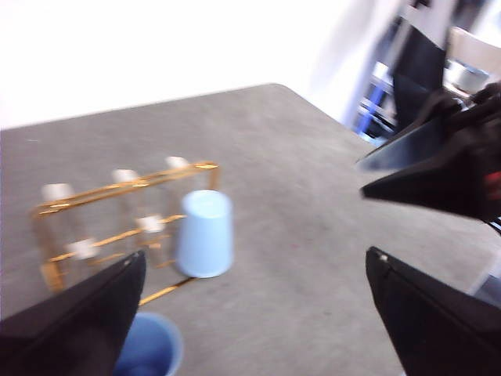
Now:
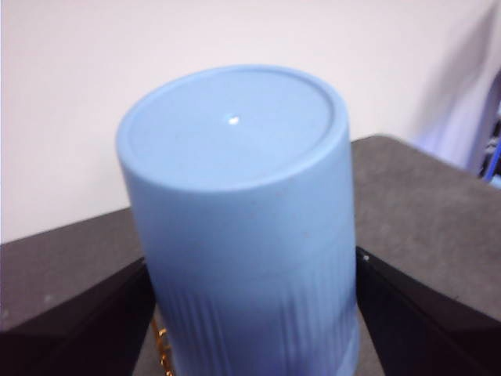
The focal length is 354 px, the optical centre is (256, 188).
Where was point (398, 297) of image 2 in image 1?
on the gripper
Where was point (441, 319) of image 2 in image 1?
on the gripper
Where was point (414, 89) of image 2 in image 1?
[310, 42]
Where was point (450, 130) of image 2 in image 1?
[335, 87]
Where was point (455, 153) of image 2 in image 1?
[336, 109]
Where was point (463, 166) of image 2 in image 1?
[341, 121]
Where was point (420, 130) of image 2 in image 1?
[311, 83]
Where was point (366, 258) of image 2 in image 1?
on the gripper
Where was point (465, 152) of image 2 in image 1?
[344, 108]
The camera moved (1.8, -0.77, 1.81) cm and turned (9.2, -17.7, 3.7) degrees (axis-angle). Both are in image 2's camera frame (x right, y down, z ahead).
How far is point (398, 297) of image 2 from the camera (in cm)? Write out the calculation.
In image 1: it moves with the camera, so can't triangulate
Depth by eye: about 9.7 cm
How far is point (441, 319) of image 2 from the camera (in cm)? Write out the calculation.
In image 1: it moves with the camera, so can't triangulate
Depth by eye: about 8.2 cm
